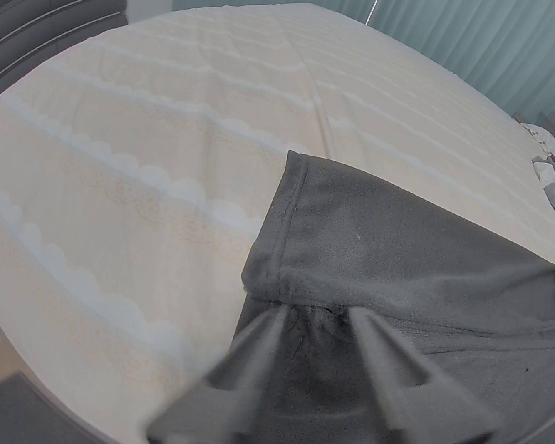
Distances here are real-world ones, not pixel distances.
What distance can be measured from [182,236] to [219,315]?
48 mm

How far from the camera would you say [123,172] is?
0.134 metres

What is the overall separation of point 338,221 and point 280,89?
173 mm

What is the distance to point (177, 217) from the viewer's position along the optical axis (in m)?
0.126

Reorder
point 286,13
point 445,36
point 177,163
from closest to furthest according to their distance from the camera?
point 177,163 < point 286,13 < point 445,36

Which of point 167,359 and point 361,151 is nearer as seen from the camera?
point 167,359

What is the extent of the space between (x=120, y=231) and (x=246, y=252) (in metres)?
0.076

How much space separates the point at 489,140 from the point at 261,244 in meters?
0.566

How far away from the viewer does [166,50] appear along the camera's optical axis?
236 mm

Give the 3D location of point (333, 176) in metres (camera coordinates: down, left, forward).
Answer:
(-0.033, -0.040, 0.150)

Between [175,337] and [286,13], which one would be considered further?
[286,13]

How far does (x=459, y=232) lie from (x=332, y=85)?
23.7 cm

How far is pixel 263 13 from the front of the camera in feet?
1.444

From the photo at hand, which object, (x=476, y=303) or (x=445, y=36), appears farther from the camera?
(x=445, y=36)

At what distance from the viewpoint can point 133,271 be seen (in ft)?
0.353

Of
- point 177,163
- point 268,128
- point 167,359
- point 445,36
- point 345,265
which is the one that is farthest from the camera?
point 445,36

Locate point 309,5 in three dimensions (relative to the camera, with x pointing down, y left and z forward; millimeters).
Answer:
(-1042, -104, 737)

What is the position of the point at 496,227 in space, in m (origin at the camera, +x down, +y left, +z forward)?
(0.013, -0.264, 0.181)

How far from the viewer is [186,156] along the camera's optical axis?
0.148 m

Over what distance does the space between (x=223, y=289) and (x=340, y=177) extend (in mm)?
107

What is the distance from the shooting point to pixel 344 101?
23.2cm

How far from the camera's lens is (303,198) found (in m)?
0.140

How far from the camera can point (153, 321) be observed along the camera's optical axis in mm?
99
